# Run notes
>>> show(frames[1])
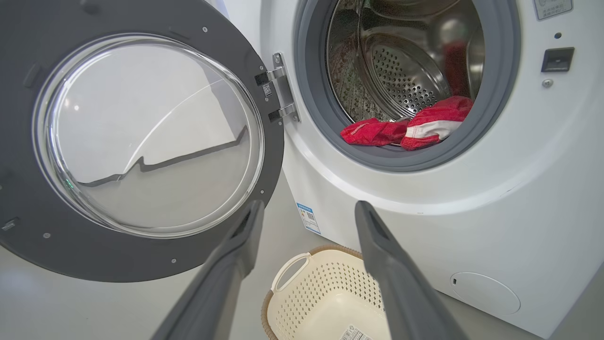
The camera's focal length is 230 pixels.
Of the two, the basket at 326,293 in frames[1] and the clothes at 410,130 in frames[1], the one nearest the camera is the clothes.
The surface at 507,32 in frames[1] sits 218 mm from the camera.
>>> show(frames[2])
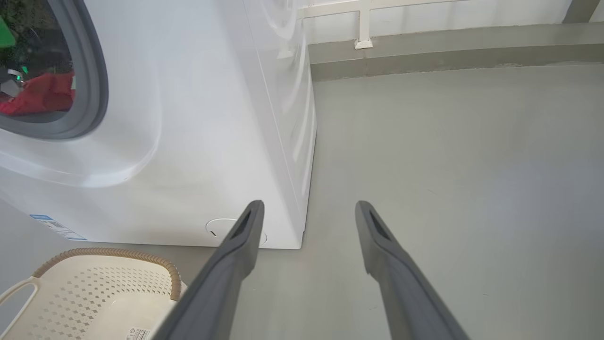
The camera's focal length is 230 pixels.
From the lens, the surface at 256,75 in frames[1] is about 442 mm away.
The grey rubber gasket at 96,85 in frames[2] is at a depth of 231 mm.
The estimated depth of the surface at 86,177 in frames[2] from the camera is 341 mm.
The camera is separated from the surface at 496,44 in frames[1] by 228 mm.
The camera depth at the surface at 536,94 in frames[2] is 629 mm.
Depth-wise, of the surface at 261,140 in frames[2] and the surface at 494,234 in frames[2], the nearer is the surface at 261,140 in frames[2].
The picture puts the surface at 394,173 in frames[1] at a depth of 413 mm.
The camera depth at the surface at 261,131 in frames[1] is 471 mm.
